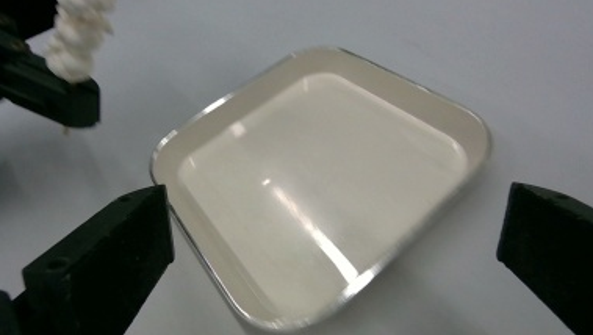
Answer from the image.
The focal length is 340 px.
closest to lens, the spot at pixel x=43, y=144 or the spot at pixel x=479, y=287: The spot at pixel x=479, y=287.
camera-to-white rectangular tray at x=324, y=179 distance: 0.188 metres.
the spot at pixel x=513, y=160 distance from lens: 0.172 metres.
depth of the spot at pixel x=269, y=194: 0.190 metres.
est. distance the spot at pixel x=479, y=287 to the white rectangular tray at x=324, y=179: 0.089 metres.
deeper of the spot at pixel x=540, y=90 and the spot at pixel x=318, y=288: The spot at pixel x=540, y=90.
